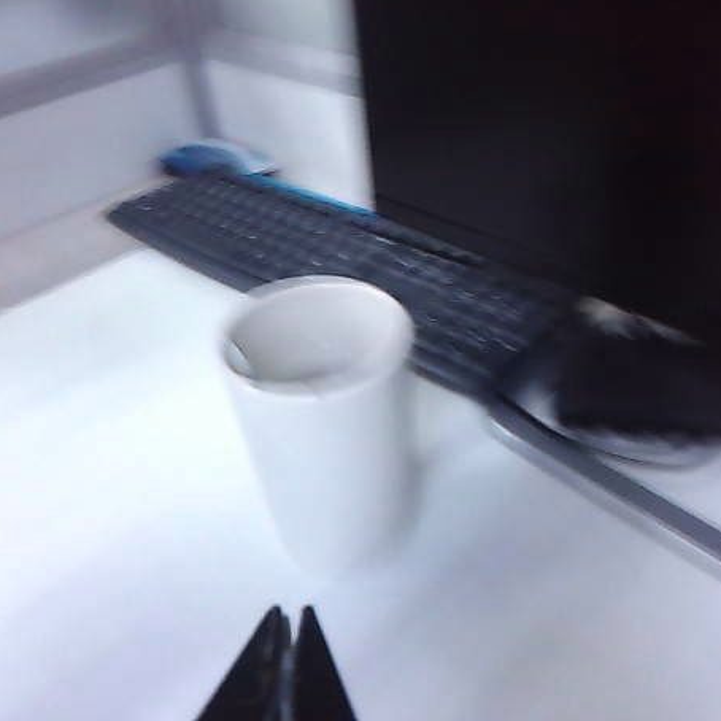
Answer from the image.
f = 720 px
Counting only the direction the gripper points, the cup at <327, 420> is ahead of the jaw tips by 16.1 cm.
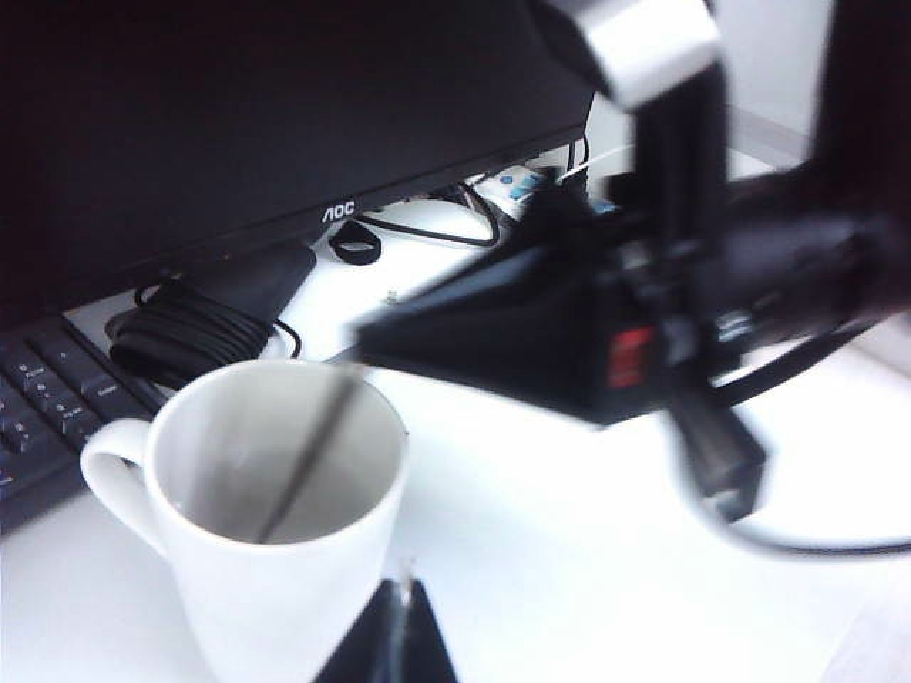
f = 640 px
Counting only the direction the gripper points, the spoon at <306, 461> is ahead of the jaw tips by 13.7 cm.
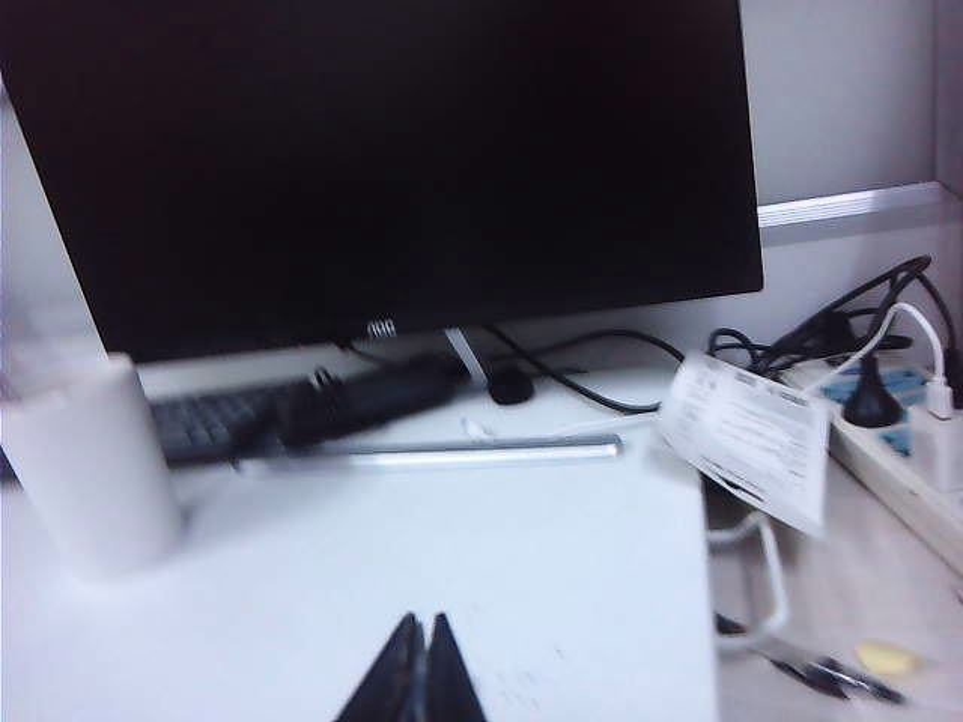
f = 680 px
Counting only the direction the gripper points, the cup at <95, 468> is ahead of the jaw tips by 24.7 cm.
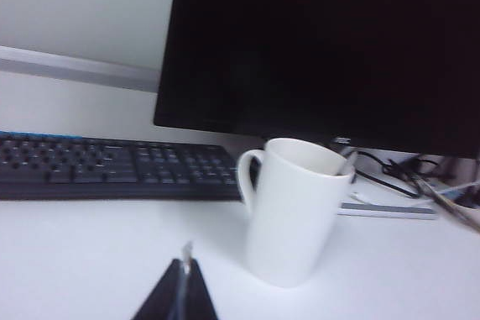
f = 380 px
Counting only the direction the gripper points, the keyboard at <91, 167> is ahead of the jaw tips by 28.8 cm.
